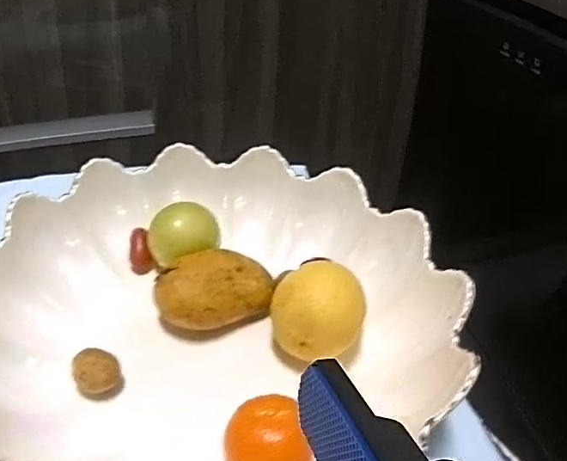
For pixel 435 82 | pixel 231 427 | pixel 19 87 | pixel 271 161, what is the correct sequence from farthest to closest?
pixel 435 82 > pixel 19 87 > pixel 271 161 > pixel 231 427

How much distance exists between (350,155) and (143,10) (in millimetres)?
417

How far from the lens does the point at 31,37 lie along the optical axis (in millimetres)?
585

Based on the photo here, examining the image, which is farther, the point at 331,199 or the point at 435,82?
the point at 435,82

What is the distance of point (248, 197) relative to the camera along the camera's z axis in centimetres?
38.3

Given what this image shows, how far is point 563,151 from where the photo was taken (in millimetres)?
548

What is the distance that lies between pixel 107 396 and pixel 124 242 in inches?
4.90

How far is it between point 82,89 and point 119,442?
0.536 m

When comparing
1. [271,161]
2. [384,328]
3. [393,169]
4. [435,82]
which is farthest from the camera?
[393,169]

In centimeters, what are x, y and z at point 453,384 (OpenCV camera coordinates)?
(8.4, 7.1, 23.6)

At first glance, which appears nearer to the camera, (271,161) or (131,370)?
(131,370)

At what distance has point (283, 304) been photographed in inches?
11.57

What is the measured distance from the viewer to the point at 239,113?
30.11 inches

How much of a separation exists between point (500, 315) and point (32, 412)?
64.1 cm

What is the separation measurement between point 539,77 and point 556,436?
434 millimetres

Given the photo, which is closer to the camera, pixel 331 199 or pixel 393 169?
pixel 331 199

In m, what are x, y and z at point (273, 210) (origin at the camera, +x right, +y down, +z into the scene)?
(-0.007, -0.014, 0.380)

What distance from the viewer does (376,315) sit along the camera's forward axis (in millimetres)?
327

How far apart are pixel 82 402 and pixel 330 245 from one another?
191mm

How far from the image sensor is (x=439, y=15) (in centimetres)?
69.8

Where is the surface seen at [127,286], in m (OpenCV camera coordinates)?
(-0.106, 0.039, 0.349)

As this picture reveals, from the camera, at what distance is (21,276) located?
29.7 centimetres

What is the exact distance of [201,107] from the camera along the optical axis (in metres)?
0.737
